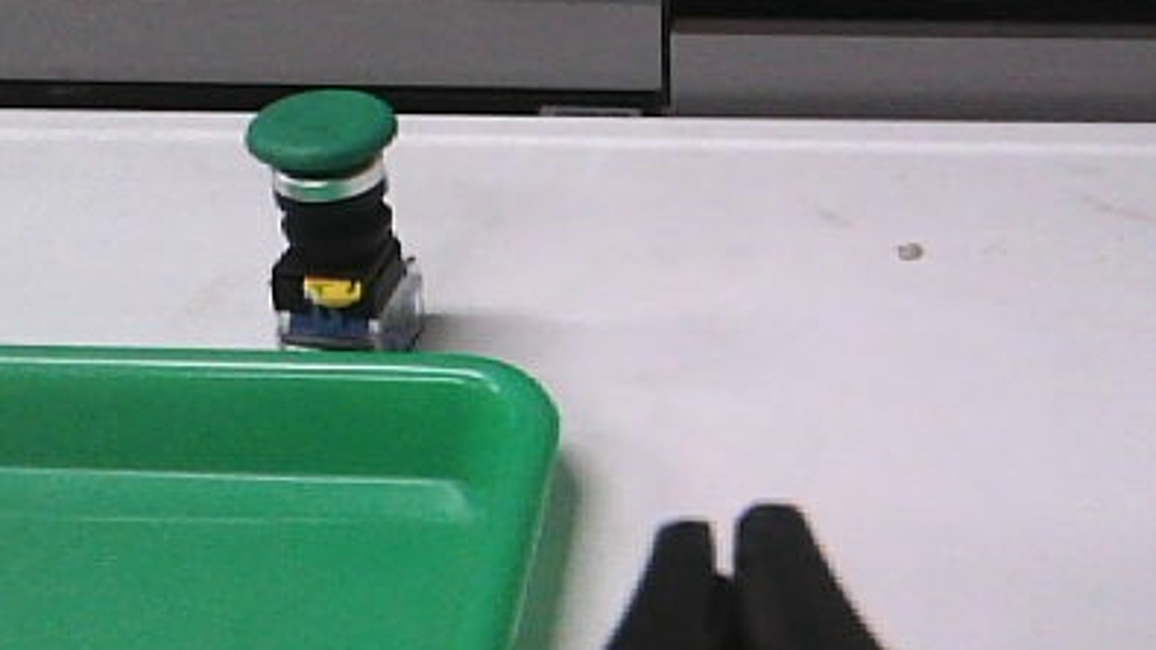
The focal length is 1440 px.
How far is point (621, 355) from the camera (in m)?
0.419
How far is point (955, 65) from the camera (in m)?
0.542
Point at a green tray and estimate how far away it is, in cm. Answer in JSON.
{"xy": [150, 622], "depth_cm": 33.0}
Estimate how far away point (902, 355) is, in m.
0.419
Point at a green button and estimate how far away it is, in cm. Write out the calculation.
Pixel: (332, 130)
Endpoints: (247, 131), (396, 131)
Span in the image = 396 - 247 = 149 px
Real span ≈ 3.8 cm
Depth = focal length · real span / span in the image = 1440 · 3.8 / 149 = 36.7 cm
